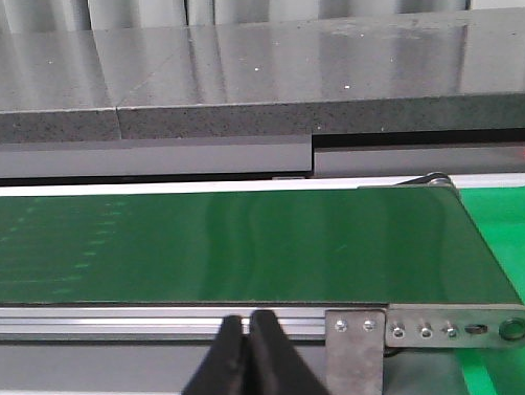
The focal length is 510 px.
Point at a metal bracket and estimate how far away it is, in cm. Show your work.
Position in the image: (355, 332)
Endpoints: (326, 354), (383, 354)
Size in the image = 383 - 326 = 57 px
True size ≈ 3.3 cm
Distance = focal length * true size / size in the image = 510 * 3.3 / 57 = 29.5 cm
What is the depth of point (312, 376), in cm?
8.6
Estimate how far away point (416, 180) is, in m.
0.504
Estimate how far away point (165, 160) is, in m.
0.620
